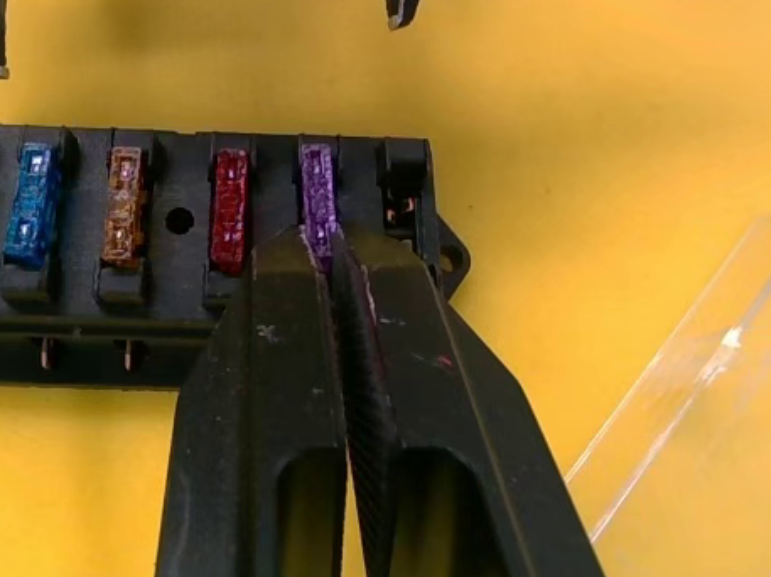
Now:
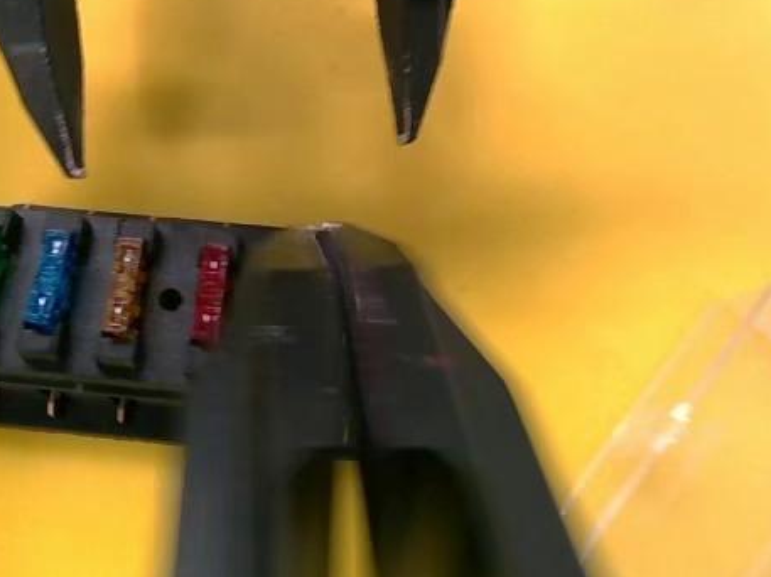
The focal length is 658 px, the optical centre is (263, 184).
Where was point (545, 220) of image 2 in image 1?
[564, 127]
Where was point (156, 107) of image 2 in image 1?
[118, 12]
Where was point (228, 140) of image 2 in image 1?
[202, 48]
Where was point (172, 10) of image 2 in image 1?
out of view
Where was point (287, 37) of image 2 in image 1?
out of view
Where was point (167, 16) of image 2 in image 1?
out of view
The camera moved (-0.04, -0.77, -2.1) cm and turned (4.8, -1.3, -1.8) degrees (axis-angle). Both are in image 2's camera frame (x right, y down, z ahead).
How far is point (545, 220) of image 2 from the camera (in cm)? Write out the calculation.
Match in image 1: (564, 127)
Lens distortion: small
With the camera's turn undone = (564, 127) rotated by (-4.8, 1.3, 1.8) degrees = (582, 192)
Disparity in x = 582 − 545 = 37 px
Pixels from centre = 582 − 263 = 319 px
Depth = (focal length × move right − pixels from centre × move ahead) ÷ disparity = (658 × (-0.04) − 319 × (-2.1)) ÷ 37 = (-26.32 − (-669.9)) ÷ 37 = 643.58 ÷ 37 = 17.4 cm
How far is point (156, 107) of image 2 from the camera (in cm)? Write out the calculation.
Match in image 1: (118, 12)
Lens distortion: small
With the camera's turn undone = (118, 12) rotated by (-4.8, 1.3, 1.8) degrees = (141, 66)
Disparity in y = 66 − 107 = -41 px
Pixels from centre = 66 − 184 = -118 px
Depth = (focal length × move down − pixels from centre × move ahead) ÷ disparity = (658 × (-0.77) − (-118) × (-2.1)) ÷ (-41) = (-506.66 − 247.8) ÷ (-41) = -754.46 ÷ (-41) = 18.4 cm
